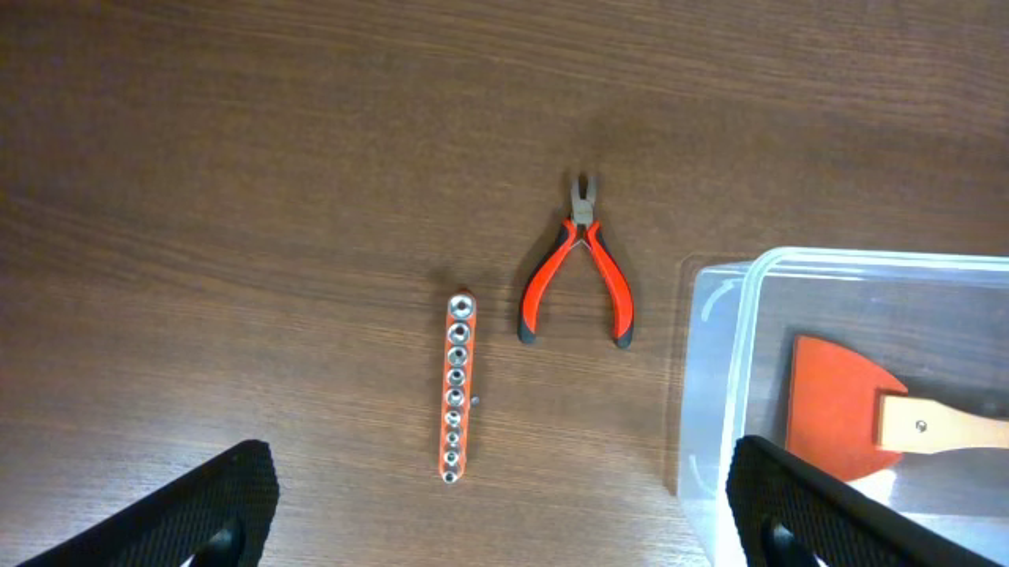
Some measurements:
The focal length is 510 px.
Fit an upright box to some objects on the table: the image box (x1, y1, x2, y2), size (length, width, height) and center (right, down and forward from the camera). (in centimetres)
1. orange socket holder strip: [438, 291, 476, 484]; [12.1, 1.9, 2.0]; [-3.0, 6.6, 32.6] cm

